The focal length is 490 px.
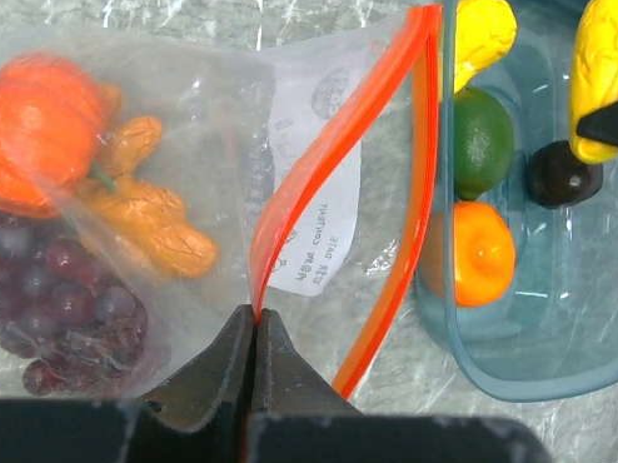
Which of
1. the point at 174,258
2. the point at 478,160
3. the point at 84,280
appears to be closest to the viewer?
the point at 84,280

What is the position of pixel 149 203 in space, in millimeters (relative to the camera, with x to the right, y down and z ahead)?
(-96, -17, 292)

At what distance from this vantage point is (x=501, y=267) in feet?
1.31

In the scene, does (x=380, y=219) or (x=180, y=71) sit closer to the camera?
(x=180, y=71)

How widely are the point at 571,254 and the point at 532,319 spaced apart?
8.6cm

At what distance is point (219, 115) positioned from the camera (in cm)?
35.9

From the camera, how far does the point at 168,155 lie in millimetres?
341

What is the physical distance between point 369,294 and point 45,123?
0.27m

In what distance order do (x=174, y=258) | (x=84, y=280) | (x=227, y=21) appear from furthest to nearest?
(x=227, y=21)
(x=174, y=258)
(x=84, y=280)

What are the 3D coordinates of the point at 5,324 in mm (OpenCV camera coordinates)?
(-164, 50, 252)

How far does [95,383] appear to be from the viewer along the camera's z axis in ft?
0.88

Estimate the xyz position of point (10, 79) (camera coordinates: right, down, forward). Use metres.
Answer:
(-0.155, -0.079, 0.249)

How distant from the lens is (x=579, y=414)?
0.53 meters

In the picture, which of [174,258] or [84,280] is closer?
[84,280]

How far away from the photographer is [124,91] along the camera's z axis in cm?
33.0

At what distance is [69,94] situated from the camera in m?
0.26

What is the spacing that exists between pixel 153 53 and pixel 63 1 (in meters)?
0.06

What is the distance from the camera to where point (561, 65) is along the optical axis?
0.52m

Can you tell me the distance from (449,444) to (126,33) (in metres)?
0.36

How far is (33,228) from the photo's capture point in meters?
0.25

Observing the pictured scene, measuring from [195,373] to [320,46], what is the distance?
1.149 feet

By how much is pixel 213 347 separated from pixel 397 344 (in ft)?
1.12

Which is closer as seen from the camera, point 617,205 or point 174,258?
point 174,258
